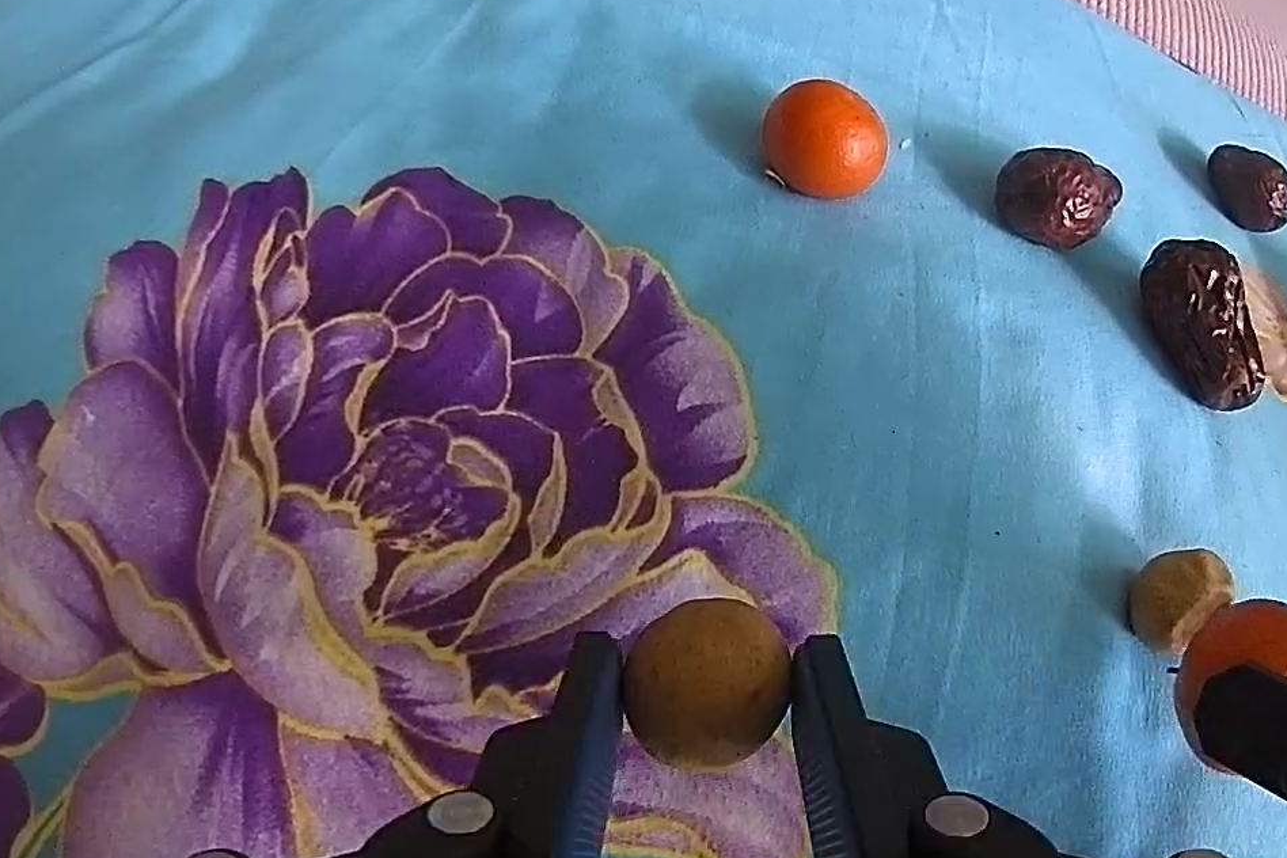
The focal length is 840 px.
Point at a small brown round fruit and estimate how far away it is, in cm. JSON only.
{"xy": [705, 682], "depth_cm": 11.2}
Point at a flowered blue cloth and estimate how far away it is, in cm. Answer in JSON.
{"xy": [412, 52], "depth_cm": 22.3}
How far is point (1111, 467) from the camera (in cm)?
19.1
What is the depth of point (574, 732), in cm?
9.5
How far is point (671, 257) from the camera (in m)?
0.197
